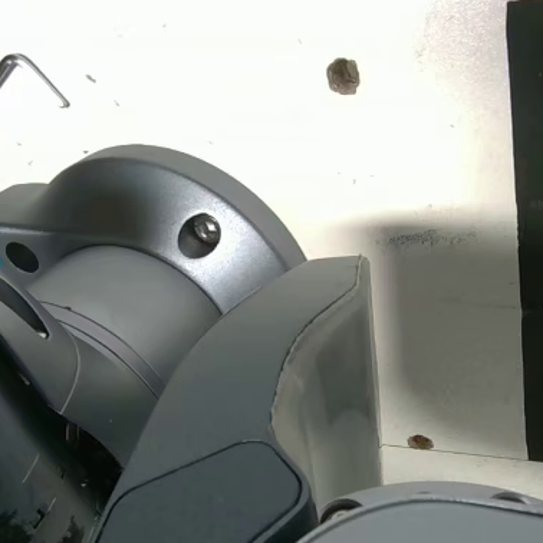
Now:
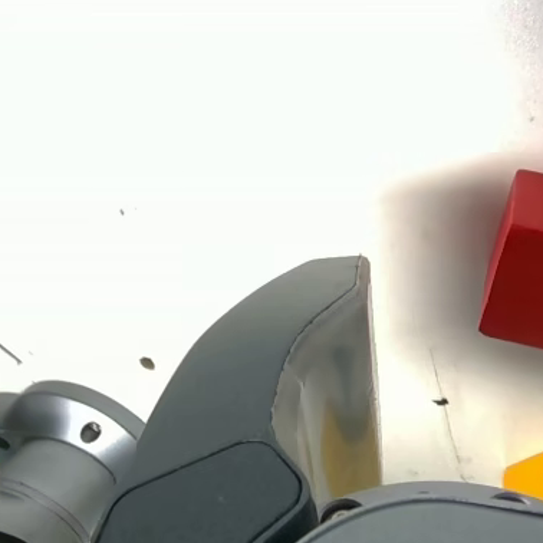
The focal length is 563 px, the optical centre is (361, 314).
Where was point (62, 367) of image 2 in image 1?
[151, 107]
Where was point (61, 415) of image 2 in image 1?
[149, 202]
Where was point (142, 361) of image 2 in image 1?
[329, 72]
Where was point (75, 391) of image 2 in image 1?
[171, 159]
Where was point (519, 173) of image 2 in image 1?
out of view
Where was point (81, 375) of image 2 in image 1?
[186, 127]
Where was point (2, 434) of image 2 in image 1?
[26, 239]
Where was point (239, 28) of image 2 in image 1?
out of view
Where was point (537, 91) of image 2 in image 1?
out of view
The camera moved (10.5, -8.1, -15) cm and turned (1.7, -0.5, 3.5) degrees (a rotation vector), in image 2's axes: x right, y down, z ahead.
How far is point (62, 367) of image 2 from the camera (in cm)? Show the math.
In image 1: (151, 107)
Lens distortion: small
Corrected for the turn = (151, 107) rotated by (-1.7, 0.5, -3.5) degrees = (147, 139)
Shift in y = 139 - 367 = -228 px
Pixels from centre = 139 - 314 = -175 px
Depth = (focal length · move down - pixels from centre · move ahead) / shift = (563 · (-8.1) - (-175) · (-15)) / (-228) = (-4560.3 - 2625) / (-228) = -7185.3 / (-228) = 31.5 cm
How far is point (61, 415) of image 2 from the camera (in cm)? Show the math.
In image 1: (149, 202)
Lens distortion: small
Corrected for the turn = (149, 202) rotated by (-1.7, 0.5, -3.5) degrees = (150, 232)
Shift in y = 232 - 415 = -183 px
Pixels from centre = 232 - 314 = -82 px
Depth = (focal length · move down - pixels from centre · move ahead) / shift = (563 · (-8.1) - (-82) · (-15)) / (-183) = (-4560.3 - 1230) / (-183) = -5790.3 / (-183) = 31.6 cm
